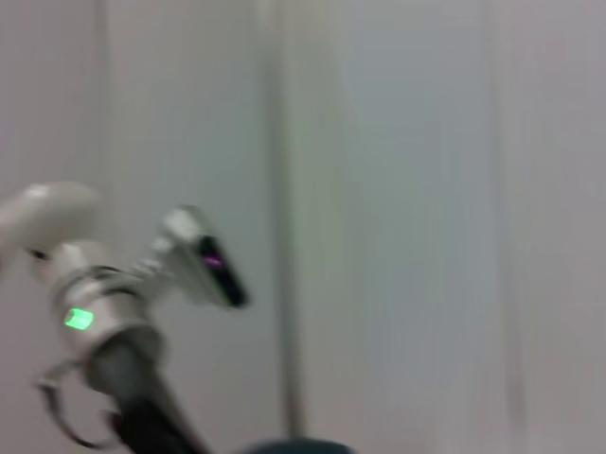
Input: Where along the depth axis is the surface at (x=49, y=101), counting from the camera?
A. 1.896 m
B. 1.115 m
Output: B.
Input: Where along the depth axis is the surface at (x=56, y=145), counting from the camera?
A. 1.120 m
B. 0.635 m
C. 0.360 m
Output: A.
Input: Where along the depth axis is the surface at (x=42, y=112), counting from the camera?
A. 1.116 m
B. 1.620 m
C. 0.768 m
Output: A.
